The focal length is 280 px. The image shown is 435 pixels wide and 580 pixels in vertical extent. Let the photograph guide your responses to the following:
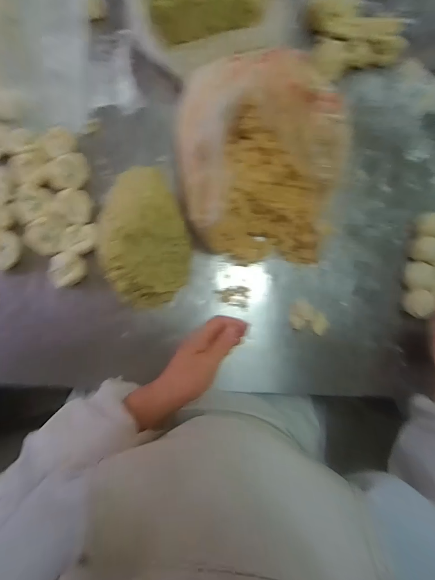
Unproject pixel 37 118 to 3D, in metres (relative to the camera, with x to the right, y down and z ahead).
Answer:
(-0.289, -0.277, 0.450)

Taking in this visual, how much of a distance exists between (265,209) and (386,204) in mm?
228

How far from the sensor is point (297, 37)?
0.505 metres

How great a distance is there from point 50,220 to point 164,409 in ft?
1.076

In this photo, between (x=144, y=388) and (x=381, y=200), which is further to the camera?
(x=381, y=200)

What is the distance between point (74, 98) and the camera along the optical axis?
1.517 feet

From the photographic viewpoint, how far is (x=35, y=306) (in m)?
0.437

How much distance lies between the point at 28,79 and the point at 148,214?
1.073 feet

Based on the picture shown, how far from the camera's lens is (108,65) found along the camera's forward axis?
47.3cm

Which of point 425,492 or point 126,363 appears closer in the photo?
point 425,492

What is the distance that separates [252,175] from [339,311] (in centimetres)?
26.0

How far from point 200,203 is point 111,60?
0.328 meters

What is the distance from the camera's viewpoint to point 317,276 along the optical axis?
0.467 m

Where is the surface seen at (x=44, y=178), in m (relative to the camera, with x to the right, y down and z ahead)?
(-0.264, -0.170, 0.428)

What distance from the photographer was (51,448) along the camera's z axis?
296 millimetres

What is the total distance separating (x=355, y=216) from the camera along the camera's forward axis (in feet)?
1.564

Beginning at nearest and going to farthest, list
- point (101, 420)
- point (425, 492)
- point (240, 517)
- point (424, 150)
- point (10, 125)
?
point (240, 517) < point (101, 420) < point (425, 492) < point (10, 125) < point (424, 150)

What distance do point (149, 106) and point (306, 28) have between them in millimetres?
315

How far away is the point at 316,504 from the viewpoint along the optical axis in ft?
0.791

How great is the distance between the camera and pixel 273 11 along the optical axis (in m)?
0.410

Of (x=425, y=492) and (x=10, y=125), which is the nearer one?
(x=425, y=492)

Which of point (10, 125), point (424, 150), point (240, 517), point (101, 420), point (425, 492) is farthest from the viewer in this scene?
point (424, 150)

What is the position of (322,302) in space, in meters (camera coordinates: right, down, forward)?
(0.176, 0.020, 0.468)
